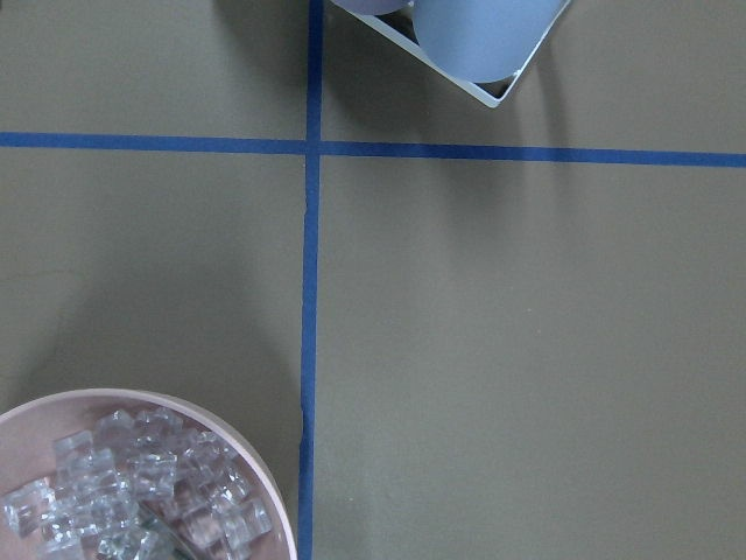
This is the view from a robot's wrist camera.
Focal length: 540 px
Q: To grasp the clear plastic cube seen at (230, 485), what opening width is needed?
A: ~1 in.
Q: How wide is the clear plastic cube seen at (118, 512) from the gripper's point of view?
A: ~1 in.
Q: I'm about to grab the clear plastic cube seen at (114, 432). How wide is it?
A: ~1 in.
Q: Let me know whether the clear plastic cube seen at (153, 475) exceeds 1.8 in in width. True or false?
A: False.
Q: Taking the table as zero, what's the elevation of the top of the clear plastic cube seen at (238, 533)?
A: ~1 in.
